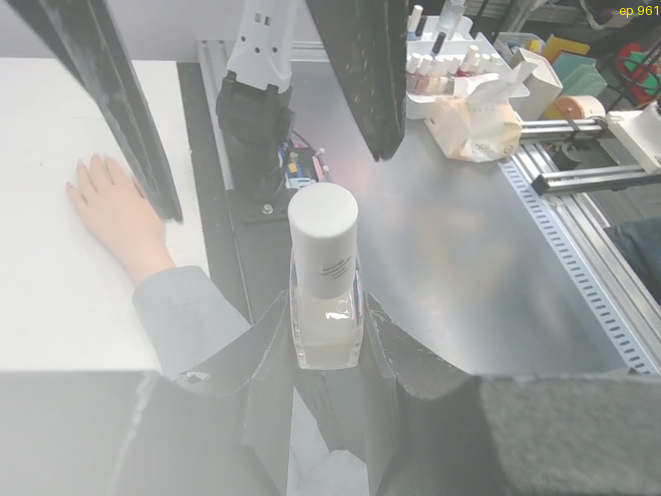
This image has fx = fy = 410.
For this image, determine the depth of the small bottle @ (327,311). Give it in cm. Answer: 11.3 cm
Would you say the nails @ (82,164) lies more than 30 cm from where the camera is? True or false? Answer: True
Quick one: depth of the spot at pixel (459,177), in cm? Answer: 65.6 cm
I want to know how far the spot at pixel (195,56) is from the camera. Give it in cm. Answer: 72.9 cm
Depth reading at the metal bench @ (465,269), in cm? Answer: 55.6 cm
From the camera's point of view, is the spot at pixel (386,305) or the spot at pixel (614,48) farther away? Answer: The spot at pixel (614,48)
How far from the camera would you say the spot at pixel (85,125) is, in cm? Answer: 55.2 cm
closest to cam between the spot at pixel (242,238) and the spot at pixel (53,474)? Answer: The spot at pixel (53,474)
